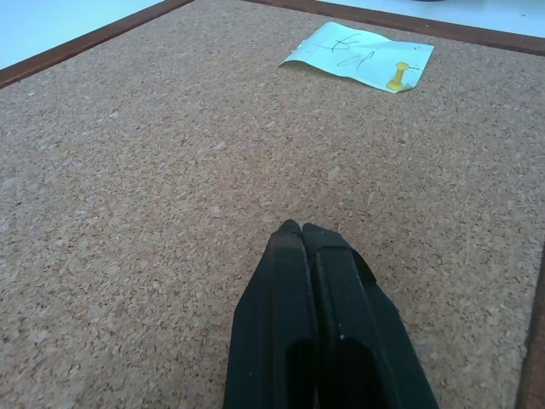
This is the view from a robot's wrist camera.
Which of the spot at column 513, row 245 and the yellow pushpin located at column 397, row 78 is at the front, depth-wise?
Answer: the spot at column 513, row 245
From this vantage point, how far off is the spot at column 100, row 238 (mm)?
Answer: 112 mm
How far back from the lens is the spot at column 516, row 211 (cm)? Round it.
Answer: 11 cm
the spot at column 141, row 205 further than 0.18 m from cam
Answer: no
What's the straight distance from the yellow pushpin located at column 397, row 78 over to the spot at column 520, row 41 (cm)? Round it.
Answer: 9 cm
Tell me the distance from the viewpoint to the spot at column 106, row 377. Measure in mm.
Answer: 84 mm
